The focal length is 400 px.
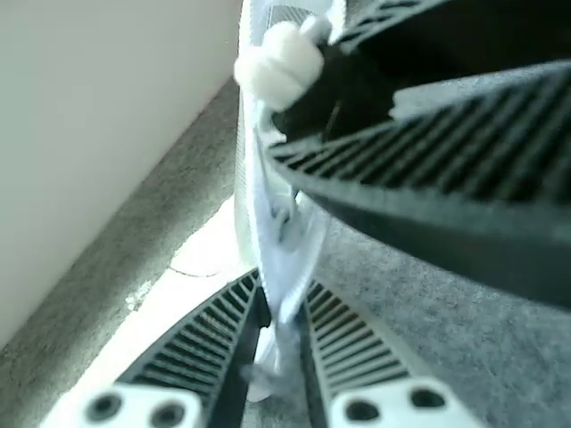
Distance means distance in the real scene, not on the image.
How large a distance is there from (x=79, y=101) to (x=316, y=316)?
1.274ft

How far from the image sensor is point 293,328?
4.50 inches

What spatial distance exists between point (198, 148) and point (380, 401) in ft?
1.347

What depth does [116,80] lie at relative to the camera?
16.41 inches

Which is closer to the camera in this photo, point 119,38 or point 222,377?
point 222,377

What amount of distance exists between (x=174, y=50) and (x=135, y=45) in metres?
0.045

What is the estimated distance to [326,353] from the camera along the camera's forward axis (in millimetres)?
90

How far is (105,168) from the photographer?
438 millimetres

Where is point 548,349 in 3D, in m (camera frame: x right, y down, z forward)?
(0.132, 0.067, 0.202)

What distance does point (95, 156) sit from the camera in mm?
426

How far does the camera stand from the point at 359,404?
0.244 feet

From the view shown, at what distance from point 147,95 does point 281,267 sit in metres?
0.385

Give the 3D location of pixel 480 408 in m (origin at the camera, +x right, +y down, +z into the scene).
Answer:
(0.097, 0.097, 0.201)

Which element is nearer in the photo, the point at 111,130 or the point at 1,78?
the point at 1,78

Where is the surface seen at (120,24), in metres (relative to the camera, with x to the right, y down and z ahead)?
(-0.164, -0.190, 0.403)

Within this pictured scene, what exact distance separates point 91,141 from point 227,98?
0.525 feet

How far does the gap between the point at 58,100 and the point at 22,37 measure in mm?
60

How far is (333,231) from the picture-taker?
0.994 ft

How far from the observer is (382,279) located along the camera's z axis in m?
0.264

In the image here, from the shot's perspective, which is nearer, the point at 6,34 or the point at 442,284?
the point at 442,284

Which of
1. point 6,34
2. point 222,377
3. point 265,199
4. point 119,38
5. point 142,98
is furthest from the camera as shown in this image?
point 142,98

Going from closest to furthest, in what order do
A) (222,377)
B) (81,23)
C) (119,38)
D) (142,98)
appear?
(222,377) → (81,23) → (119,38) → (142,98)

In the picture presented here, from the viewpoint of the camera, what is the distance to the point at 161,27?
43.2 cm
